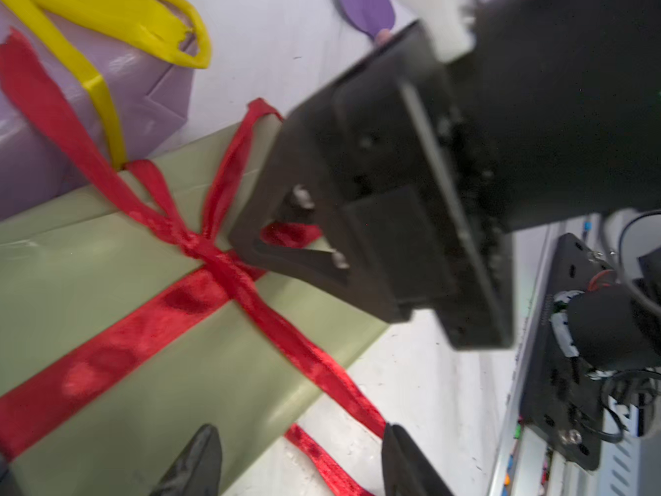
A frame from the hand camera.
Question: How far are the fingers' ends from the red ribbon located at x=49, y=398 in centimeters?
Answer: 9.2 cm

